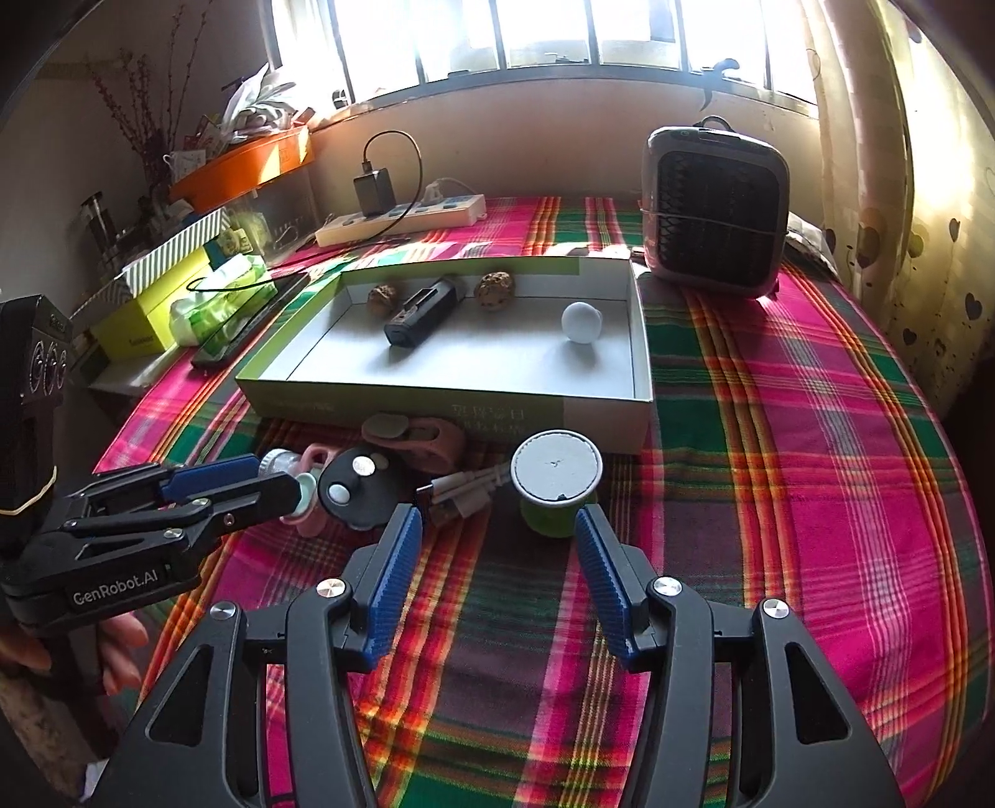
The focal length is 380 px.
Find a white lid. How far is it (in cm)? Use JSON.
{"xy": [555, 482], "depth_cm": 13.4}
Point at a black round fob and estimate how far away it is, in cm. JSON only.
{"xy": [358, 488], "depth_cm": 15.9}
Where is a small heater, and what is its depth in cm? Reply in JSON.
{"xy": [716, 212], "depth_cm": 21.3}
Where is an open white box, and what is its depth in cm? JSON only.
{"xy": [448, 404], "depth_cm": 17.2}
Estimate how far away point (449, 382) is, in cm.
22.6
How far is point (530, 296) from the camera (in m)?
0.279
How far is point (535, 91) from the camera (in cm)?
41.5
